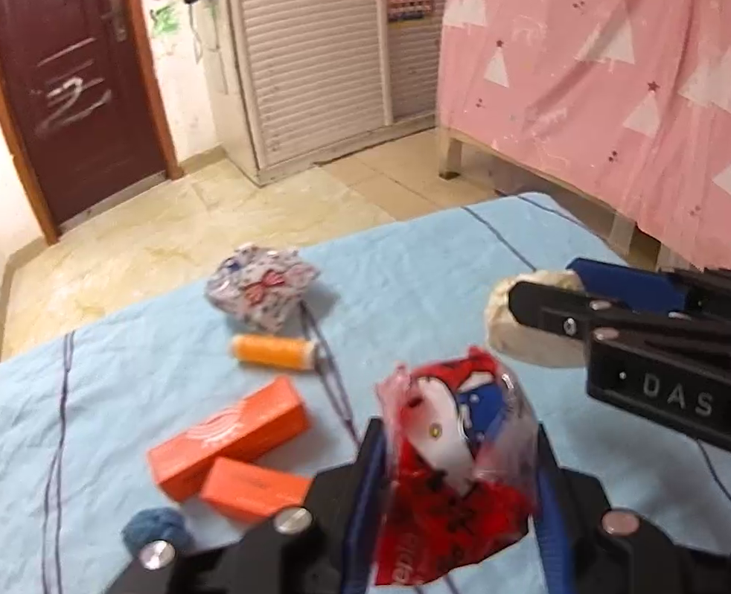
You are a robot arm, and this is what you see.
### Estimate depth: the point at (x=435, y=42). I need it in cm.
226.0

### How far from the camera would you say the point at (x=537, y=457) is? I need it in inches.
3.7

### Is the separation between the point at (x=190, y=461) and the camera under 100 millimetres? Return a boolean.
False

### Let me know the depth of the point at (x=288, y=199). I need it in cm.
203.7

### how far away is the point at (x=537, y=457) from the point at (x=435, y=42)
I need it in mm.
2630

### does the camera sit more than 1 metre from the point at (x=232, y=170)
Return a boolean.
True

